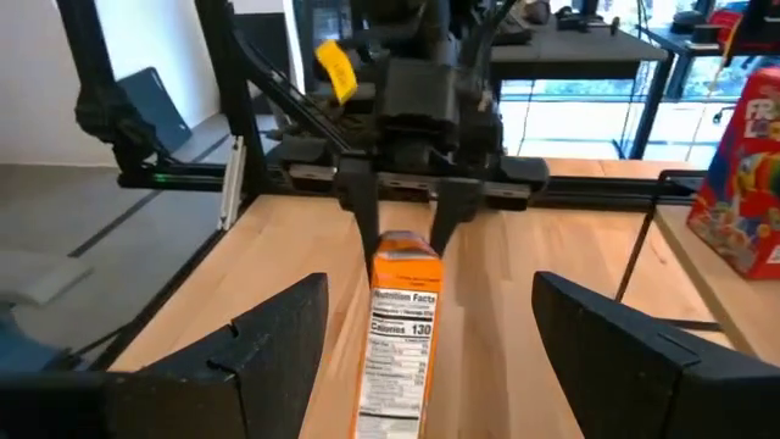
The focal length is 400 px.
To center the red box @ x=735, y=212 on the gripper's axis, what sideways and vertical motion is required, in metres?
Right by 0.23 m / down by 0.04 m.
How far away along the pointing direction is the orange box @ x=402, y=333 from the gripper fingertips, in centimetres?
Around 8 cm.
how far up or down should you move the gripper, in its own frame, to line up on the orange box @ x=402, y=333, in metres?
Down by 0.08 m.
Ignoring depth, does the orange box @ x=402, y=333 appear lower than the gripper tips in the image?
Yes.
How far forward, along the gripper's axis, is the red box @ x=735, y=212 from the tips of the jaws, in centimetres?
Around 17 cm.
